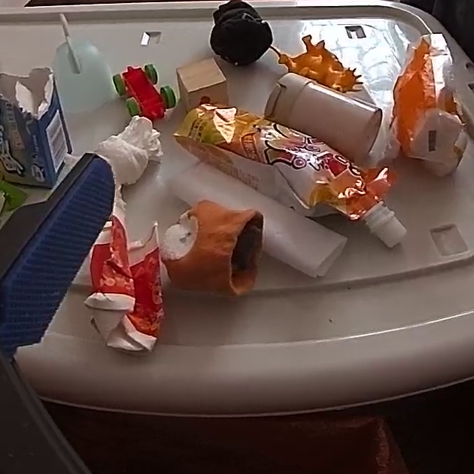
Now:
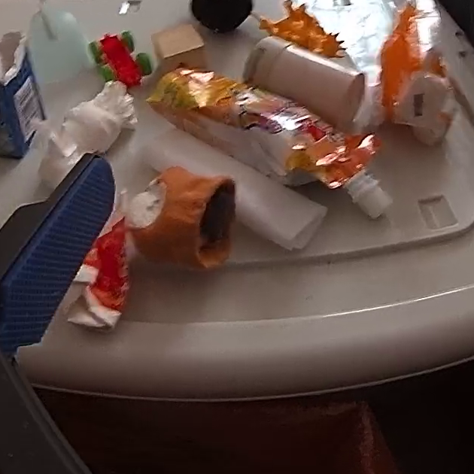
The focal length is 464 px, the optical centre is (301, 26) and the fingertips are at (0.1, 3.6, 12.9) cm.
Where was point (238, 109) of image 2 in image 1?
[263, 145]
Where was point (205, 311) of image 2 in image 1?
[234, 334]
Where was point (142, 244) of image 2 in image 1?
[175, 273]
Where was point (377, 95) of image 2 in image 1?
[392, 129]
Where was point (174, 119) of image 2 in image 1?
[199, 153]
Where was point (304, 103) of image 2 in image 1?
[323, 138]
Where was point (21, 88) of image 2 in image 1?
[51, 122]
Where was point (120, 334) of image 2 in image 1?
[156, 357]
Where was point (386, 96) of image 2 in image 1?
[401, 131]
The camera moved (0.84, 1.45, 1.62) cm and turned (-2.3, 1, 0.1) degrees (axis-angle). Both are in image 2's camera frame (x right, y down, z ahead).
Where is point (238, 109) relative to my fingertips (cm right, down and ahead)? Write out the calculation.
Match in image 1: (263, 145)
Lens distortion: small
With the camera's turn undone = (263, 145) rotated by (2.3, -1, -0.1) degrees = (255, 126)
Shift in x = 255 − 238 = 17 px
Pixels from centre = 255 − 301 = -46 px
Depth = (focal length × move right − pixels from centre × move ahead) ÷ shift = (464 × 0.84 − (-46) × 1.62) ÷ 17 = (389.76 − (-74.52)) ÷ 17 = 464.28 ÷ 17 = 27.3 cm
Right of the camera = (x − centre x) × depth ÷ focal length = (238 − 301) × 27.3 ÷ 464 = -3.7 cm
Down from the camera = (y − centre y) × depth ÷ focal length = (109 − 26) × 27.3 ÷ 464 = 4.9 cm
From the fingertips = (right, down, depth) − fingertips = (-3.7, 4.9, 27.3) − (0.1, 3.6, 12.9) = (-3.8, 1.3, 14.4) cm
Between the fingers? no
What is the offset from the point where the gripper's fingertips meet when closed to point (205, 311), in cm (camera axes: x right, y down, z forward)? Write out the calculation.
Match in image 1: (234, 334)
Lens distortion: too large to triangulate
Depth ≈ 19.1 cm
Right of the camera ≈ -4.6 cm
Down from the camera ≈ 13.8 cm
From the fingertips = (right, down, depth) − fingertips = (-4.6, 13.8, 19.1) − (0.1, 3.6, 12.9) = (-4.7, 10.2, 6.2) cm
Between the fingers? no
